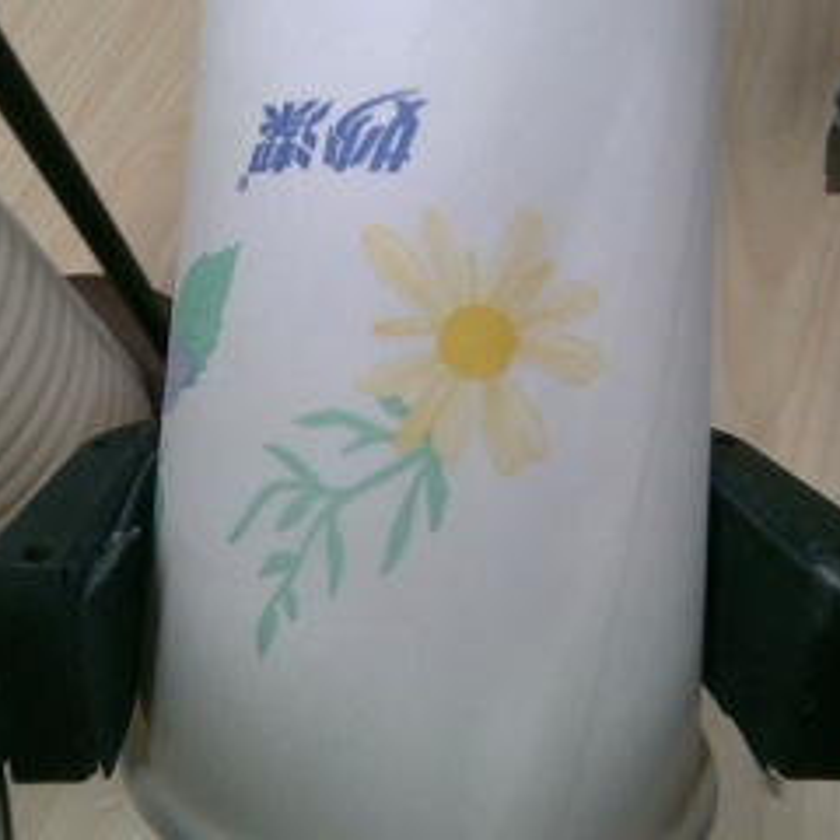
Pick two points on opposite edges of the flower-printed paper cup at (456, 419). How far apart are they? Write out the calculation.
Physical size ≈ 4.6 cm
Edges: (167, 418), (706, 420)
Apparent size = sqrt((706 - 167)^2 + (420 - 418)^2) = 539 px
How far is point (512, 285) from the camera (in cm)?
5.4
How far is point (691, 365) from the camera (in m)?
0.062
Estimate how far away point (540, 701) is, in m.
0.054
